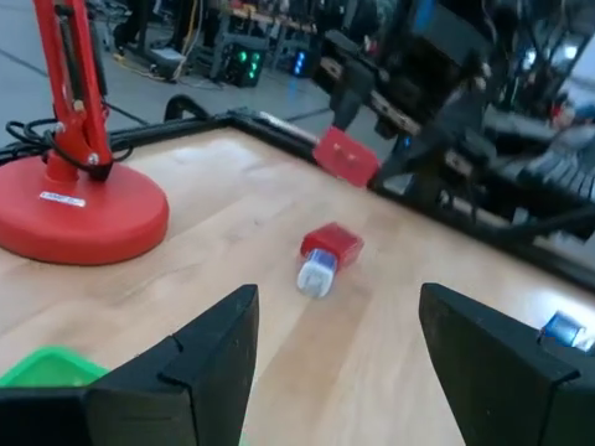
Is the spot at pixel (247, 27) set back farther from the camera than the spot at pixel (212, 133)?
yes
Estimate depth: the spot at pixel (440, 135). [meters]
roughly 0.33 meters
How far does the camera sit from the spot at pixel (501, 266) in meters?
roughly 0.57 meters
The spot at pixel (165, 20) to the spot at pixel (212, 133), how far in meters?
roughly 4.75 meters
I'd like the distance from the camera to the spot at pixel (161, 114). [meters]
roughly 3.21 meters
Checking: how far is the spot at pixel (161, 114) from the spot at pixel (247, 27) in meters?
roughly 2.42 meters
